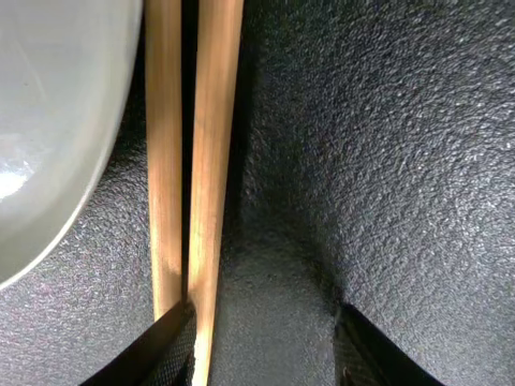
Picture the camera frozen in place: which way must the large round black tray at (416, 161) move to reach the horizontal centre of the image?
left
If the gripper's fingertips can go 50 mm, is the pale grey-green plate at (19, 139) close enough to reach in a straight line? (Y/N)
N
In the image, which vertical direction moves the gripper toward the large round black tray at (416, 161)?
up
